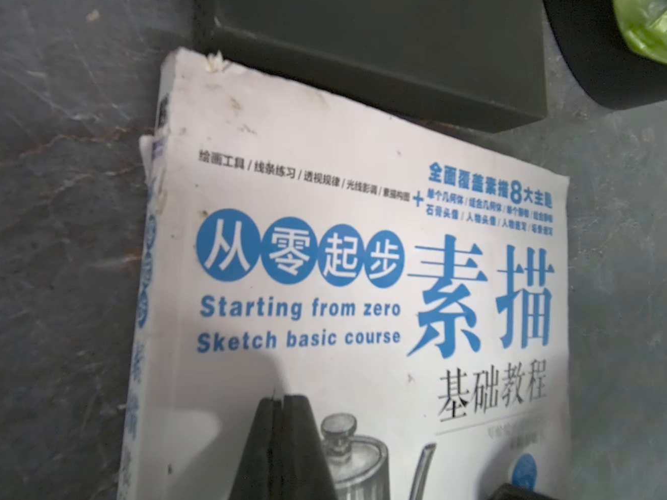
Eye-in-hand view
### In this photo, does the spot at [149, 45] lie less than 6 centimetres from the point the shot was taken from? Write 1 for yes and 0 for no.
0

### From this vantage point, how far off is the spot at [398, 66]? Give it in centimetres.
11.7 centimetres

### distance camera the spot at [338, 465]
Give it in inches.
4.5 inches

